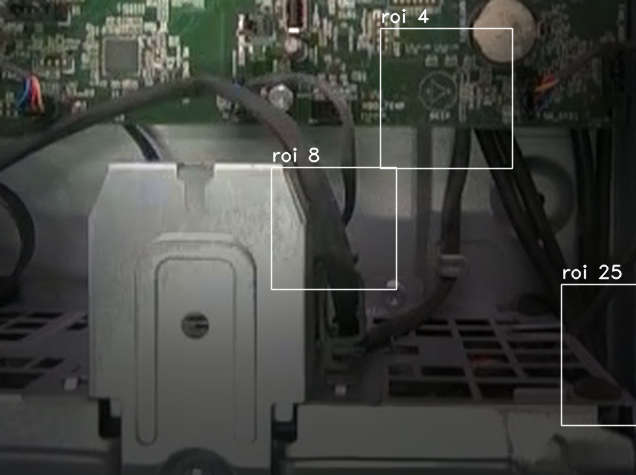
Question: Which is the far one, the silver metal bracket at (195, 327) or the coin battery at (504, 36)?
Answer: coin battery

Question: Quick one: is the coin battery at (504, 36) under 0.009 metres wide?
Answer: No.

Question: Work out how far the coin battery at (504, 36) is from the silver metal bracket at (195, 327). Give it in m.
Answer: 0.132

